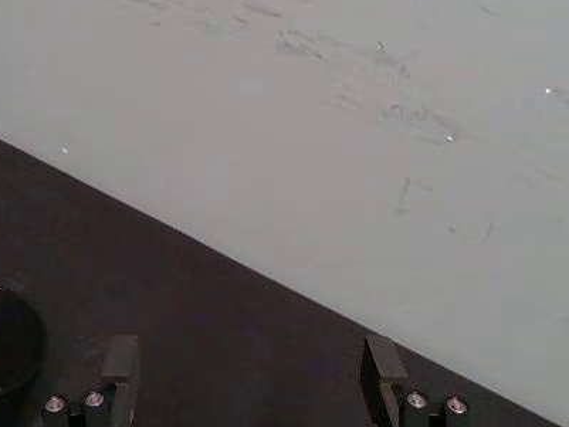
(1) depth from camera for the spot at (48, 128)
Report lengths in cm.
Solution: 44
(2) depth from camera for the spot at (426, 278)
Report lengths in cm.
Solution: 42
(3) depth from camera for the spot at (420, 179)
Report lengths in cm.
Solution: 39
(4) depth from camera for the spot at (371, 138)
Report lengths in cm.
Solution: 39
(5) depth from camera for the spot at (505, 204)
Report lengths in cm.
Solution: 39
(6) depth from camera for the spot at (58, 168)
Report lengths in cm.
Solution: 45
